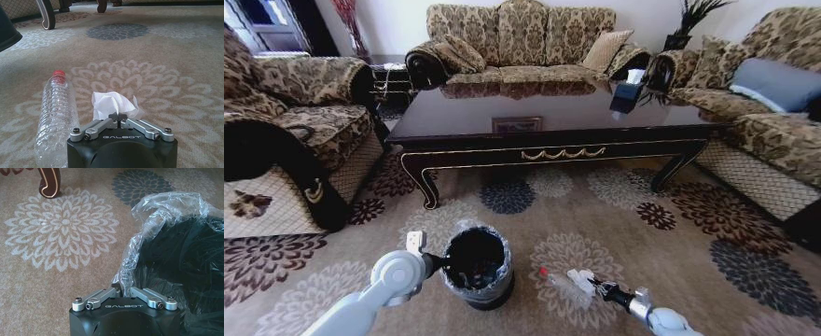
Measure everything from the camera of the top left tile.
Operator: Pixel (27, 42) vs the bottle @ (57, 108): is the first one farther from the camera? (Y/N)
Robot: Y
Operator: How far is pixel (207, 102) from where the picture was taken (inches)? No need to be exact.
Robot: 11 in
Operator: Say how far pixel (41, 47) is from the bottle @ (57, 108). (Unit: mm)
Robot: 517 mm
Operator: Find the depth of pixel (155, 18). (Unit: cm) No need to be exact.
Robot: 102 cm
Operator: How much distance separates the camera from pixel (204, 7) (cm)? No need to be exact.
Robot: 133 cm
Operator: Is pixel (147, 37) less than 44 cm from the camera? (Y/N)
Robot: N
